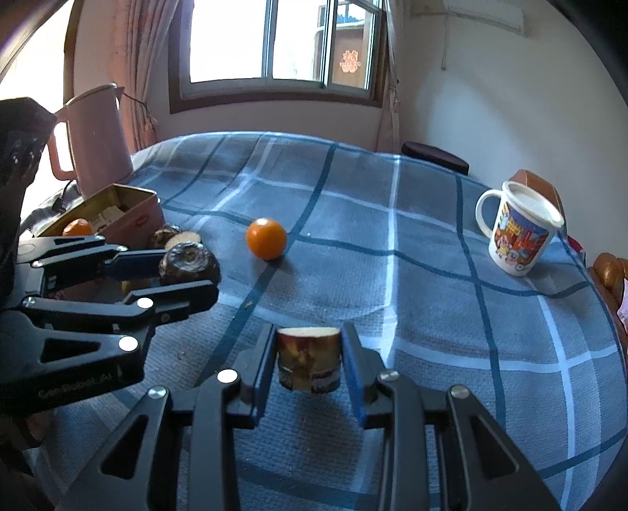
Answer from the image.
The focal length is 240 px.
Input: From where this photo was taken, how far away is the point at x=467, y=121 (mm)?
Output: 1543 mm
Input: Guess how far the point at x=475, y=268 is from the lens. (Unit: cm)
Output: 22.8 cm
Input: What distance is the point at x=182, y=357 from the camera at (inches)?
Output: 5.4 in
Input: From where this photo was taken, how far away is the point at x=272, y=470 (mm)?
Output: 91 mm
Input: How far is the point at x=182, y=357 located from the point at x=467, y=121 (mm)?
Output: 2551 mm
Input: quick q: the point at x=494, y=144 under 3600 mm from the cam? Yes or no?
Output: yes
